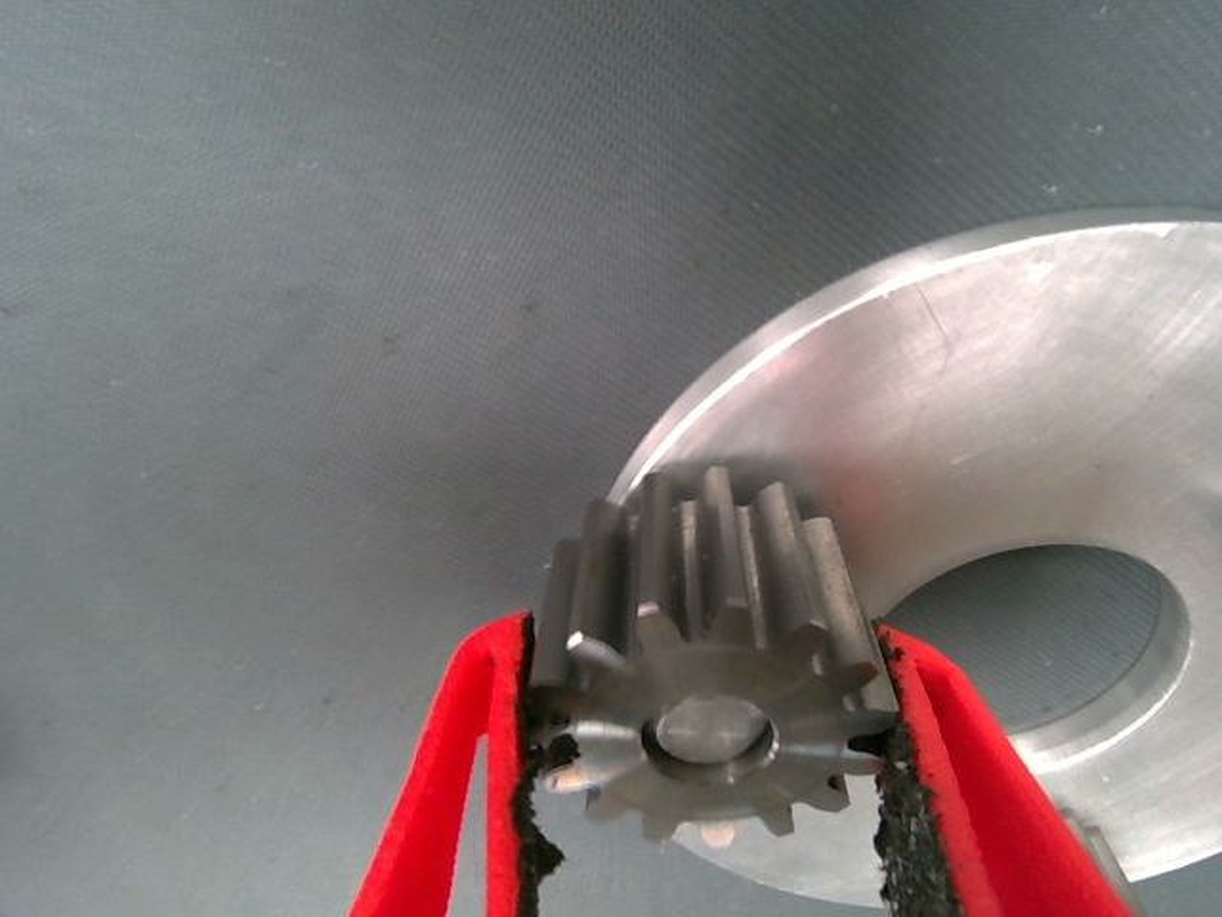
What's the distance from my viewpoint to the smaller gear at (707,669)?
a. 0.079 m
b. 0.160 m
a
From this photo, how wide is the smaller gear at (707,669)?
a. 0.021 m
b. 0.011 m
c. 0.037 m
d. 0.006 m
c
